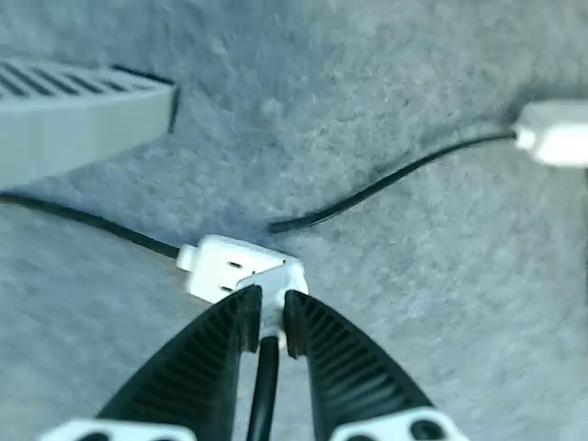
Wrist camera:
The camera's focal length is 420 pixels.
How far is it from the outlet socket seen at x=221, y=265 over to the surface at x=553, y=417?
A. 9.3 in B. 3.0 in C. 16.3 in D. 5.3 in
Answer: A.
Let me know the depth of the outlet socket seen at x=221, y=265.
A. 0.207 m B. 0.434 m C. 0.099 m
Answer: A.
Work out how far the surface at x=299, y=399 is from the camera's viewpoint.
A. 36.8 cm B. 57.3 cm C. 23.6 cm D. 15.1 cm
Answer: C.
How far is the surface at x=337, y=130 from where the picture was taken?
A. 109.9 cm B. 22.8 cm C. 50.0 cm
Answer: B.
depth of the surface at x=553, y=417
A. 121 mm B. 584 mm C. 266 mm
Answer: C.
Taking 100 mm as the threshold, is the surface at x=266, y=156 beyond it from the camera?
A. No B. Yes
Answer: B.
